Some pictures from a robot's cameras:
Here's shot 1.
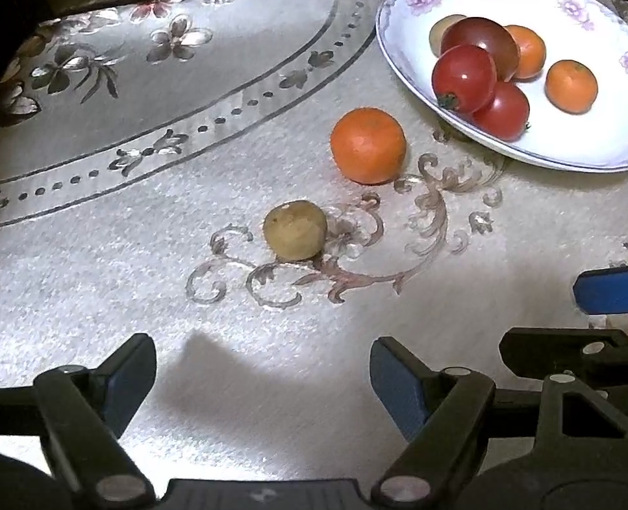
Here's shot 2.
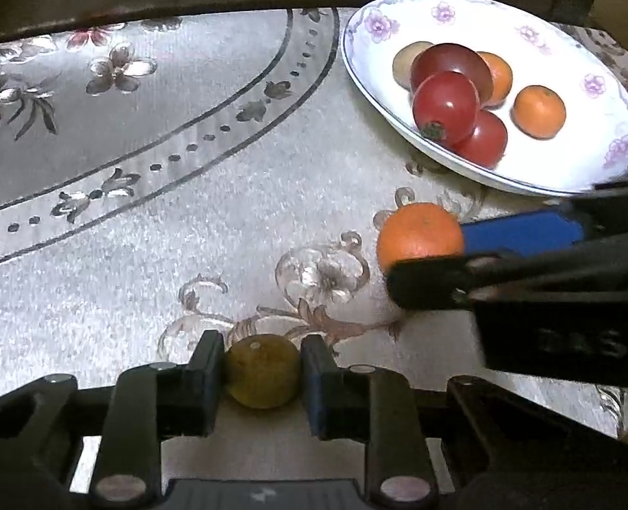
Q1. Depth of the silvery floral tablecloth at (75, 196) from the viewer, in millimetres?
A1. around 198 mm

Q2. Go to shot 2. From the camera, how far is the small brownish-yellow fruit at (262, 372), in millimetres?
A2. around 134 mm

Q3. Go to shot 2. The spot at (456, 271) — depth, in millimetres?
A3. around 150 mm

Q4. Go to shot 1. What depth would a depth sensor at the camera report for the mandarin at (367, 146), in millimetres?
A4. around 205 mm

